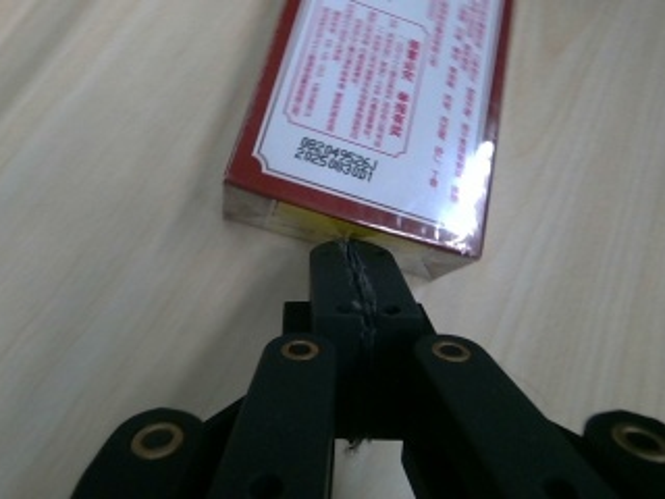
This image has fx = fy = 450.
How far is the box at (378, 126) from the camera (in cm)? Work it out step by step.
Real size ≈ 5.8 cm
Opposite edges: (251, 109), (496, 142)
Apparent size = √((496 - 251)² + (142 - 109)²) = 247 px
Distance = focal length × real size / apparent size = 450 × 5.8 / 247 = 10.6 cm
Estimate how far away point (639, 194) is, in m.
0.146
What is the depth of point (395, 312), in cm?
7.8
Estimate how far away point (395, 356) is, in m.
0.077
